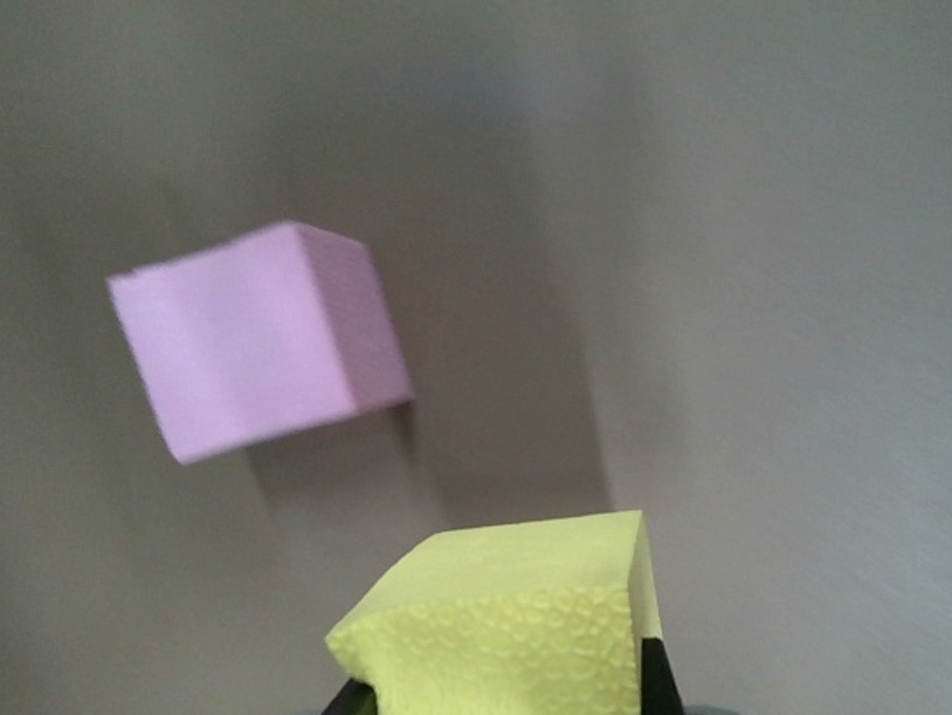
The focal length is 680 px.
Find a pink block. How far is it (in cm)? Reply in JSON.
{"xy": [262, 340], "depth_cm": 19.9}
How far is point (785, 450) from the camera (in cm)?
23.2
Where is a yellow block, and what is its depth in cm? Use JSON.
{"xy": [505, 682], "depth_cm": 12.9}
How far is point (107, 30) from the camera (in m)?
0.26
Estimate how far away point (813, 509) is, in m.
0.23
